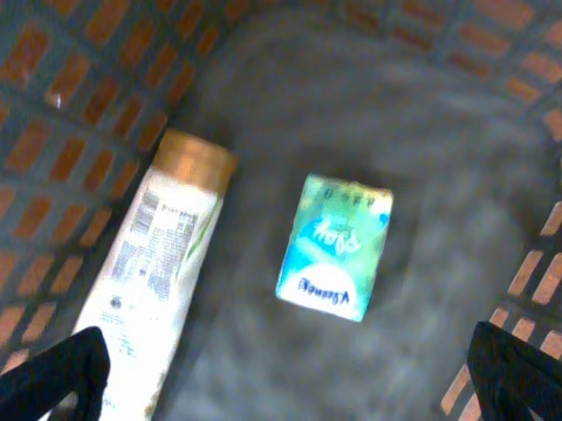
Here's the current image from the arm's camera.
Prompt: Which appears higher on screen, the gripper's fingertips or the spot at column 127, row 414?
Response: In the image, the gripper's fingertips appear higher than the spot at column 127, row 414.

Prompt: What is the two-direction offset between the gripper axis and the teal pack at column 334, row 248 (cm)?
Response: Aligning the claw with the teal pack at column 334, row 248 in the tool frame takes 2.4 cm right and 4.3 cm down.

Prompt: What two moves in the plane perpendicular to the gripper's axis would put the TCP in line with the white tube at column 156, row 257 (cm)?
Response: It's 8.1 cm left and 5.2 cm down in the gripper's frame.

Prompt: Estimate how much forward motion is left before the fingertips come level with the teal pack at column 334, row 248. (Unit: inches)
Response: Estimated 4.6 in.

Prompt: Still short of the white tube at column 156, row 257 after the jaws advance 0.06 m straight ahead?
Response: Yep

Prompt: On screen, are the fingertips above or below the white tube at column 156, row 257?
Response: The fingertips appear below the white tube at column 156, row 257 in the image.

